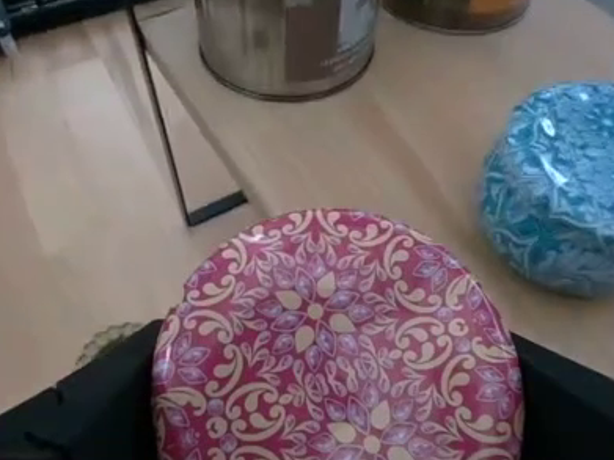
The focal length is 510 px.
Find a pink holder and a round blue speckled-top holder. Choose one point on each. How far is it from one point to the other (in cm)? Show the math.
Pink holder: at (339, 393), depth: about 8.2 cm
Round blue speckled-top holder: at (613, 182), depth: about 13.6 cm
Offset in the image plane: about 9.1 cm
Depth offset = 13.6 - 8.2 = 5.4 cm
Straight-line distance = sqrt(offset in the image plane^2 + depth offset^2) = sqrt(9.1^2 + 5.4^2) = 10.6 cm
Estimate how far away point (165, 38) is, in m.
0.227
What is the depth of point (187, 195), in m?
0.366
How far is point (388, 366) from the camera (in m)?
0.083
